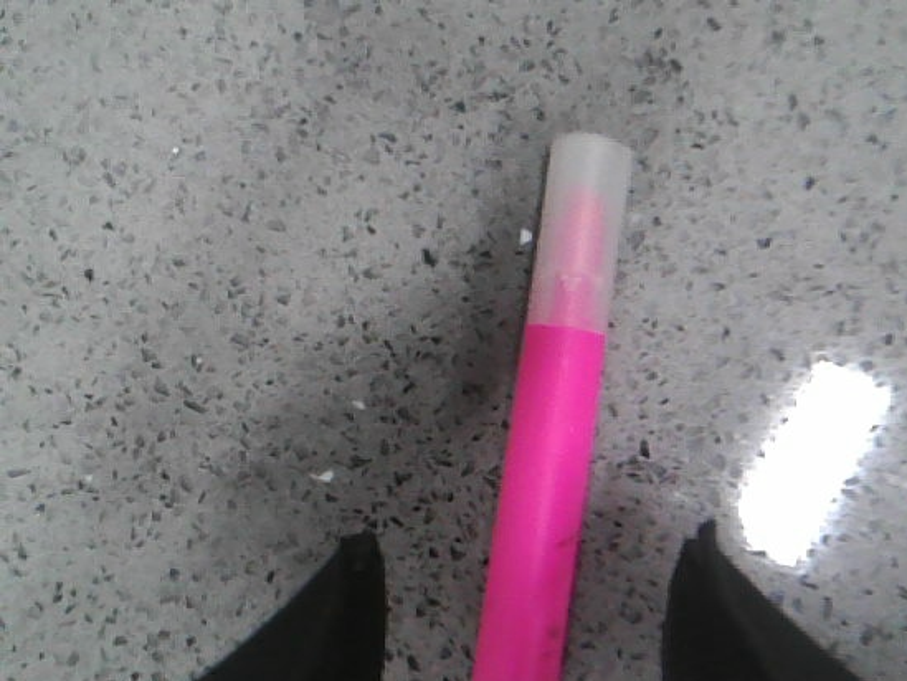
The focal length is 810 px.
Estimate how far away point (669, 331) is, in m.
0.16
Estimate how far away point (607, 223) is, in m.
0.15
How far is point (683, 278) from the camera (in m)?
0.16
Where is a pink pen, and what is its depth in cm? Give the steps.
Position in the image: (564, 346)
Edges: (506, 460), (586, 472)
Span in pixels = sqrt((586 - 506)^2 + (472 - 460)^2) = 81 px
True span: about 1.5 cm
Depth = focal length * true span / span in pixels = 810 * 1.5 / 81 = 15.0 cm
